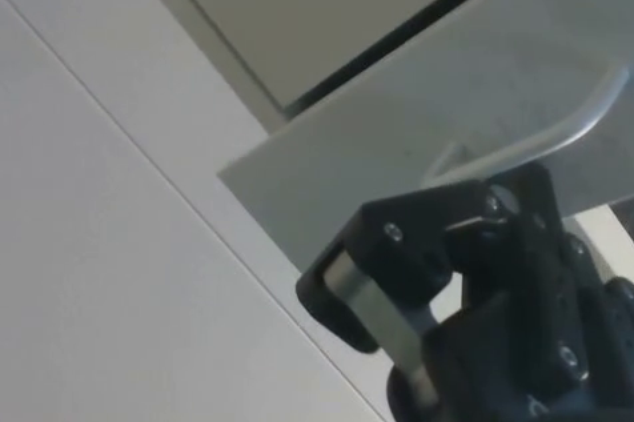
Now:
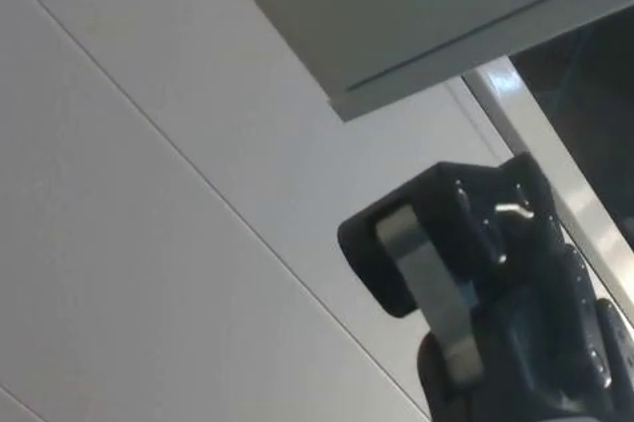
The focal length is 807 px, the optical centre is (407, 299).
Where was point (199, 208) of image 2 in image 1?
[263, 321]
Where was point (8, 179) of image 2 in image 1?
[80, 292]
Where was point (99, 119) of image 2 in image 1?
[170, 235]
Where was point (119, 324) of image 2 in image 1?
out of view
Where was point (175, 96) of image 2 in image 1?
[245, 213]
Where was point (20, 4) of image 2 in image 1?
[101, 127]
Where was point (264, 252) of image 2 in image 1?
[326, 366]
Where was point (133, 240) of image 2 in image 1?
[197, 353]
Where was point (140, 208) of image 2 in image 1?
[205, 321]
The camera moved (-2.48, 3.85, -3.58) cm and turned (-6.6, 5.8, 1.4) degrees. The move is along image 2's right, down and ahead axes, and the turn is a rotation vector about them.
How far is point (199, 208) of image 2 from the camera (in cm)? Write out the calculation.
Same point in image 1: (263, 321)
Lens distortion: small
With the camera's turn undone = (263, 321) rotated by (6.6, -5.8, -1.4) degrees = (176, 232)
Parallax in y = 232 - 208 = 24 px
Pixels from centre = 232 - 299 = -67 px
Depth = (focal length * move down - pixels from centre * move ahead) / parallax = (807 * 3.85 - (-67) * (-3.58)) / 24 = (3106.95 - 239.86) / 24 = 2867.09 / 24 = 119.5 cm
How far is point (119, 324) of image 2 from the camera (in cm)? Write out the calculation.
Same point in image 1: out of view, so can't triangulate
Estimated depth ~ 117.6 cm
